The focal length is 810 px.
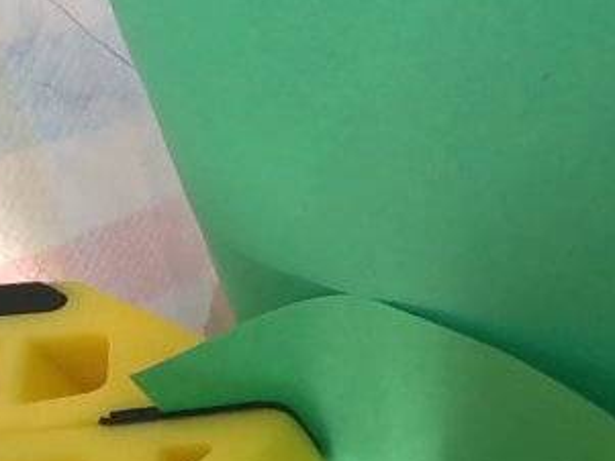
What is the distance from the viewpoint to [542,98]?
2.27 inches

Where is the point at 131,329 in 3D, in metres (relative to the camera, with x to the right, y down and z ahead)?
(-0.023, 0.013, 0.108)

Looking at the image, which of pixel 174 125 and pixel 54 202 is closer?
pixel 174 125

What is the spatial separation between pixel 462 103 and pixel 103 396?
0.060m

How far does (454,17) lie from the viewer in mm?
61

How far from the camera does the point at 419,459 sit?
8.5 centimetres

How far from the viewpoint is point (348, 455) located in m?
0.096

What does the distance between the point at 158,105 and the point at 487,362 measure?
0.053m

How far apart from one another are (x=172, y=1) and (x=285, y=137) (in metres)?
0.019

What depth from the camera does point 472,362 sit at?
7.2 centimetres

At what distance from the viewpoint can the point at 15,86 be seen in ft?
0.515

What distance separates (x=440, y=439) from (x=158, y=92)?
5.3 centimetres

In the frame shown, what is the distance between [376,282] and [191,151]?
0.031 m

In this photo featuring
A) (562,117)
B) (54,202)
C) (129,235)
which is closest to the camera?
(562,117)

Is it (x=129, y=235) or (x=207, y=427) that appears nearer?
(x=207, y=427)

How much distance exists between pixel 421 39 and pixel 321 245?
29mm

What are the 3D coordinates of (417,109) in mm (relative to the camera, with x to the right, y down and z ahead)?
(9, -10, 67)

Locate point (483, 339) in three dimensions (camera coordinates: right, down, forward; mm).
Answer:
(16, 10, 72)

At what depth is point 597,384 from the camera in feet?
0.208

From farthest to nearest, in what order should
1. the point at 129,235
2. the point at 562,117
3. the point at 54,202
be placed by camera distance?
1. the point at 54,202
2. the point at 129,235
3. the point at 562,117

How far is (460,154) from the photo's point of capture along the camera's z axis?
6.6 cm

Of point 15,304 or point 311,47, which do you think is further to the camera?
point 15,304

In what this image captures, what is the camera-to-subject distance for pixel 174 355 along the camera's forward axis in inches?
3.76
